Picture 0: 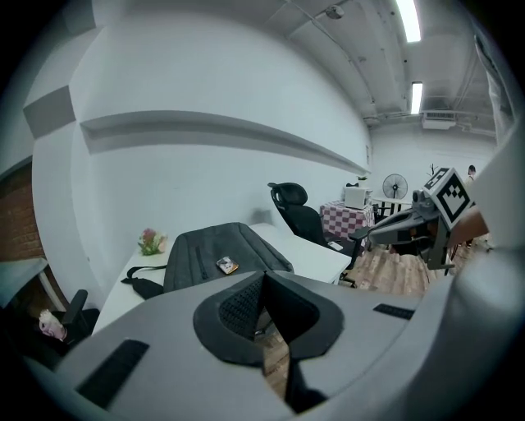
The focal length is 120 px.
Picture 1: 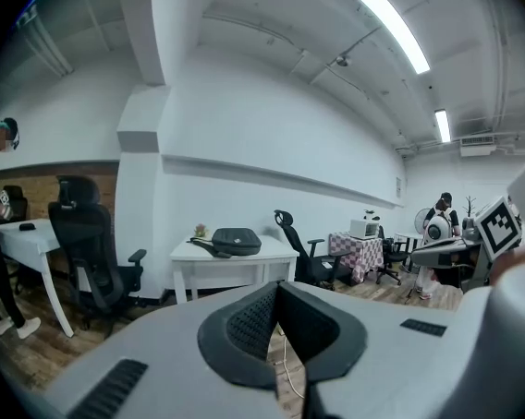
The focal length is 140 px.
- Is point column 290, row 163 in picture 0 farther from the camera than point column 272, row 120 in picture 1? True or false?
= false
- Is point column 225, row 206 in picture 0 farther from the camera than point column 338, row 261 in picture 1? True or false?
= false
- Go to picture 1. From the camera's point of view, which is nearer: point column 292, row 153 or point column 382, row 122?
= point column 292, row 153
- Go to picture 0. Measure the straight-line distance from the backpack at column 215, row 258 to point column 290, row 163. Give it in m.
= 1.17
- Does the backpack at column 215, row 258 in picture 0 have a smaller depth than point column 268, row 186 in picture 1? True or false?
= true
